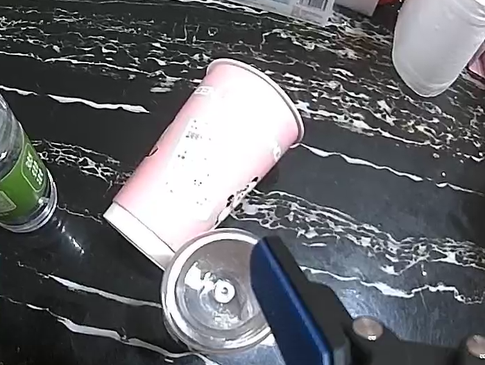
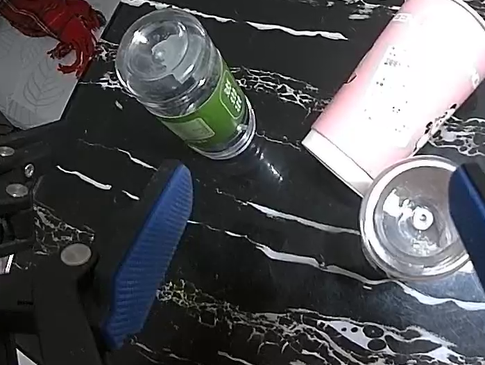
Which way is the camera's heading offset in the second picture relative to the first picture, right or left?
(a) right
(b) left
b
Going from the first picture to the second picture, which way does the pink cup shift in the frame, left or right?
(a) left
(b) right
b
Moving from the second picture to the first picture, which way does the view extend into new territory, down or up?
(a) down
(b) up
b
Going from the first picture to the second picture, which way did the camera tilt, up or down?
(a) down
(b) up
a
